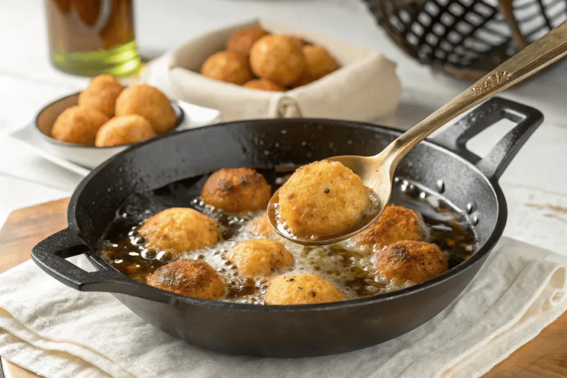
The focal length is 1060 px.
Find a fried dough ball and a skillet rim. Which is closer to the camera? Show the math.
Fried dough ball: at (322, 198), depth ≈ 60.6 cm
Skillet rim: at (298, 308), depth ≈ 52.9 cm
Depths: 52.9 < 60.6
Closer: skillet rim
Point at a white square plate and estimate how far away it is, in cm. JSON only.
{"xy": [55, 158], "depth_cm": 80.2}
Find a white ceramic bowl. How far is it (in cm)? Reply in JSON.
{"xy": [76, 149], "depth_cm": 77.9}
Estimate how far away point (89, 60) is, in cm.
100.0
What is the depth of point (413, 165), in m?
0.71
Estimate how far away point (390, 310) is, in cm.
54.4
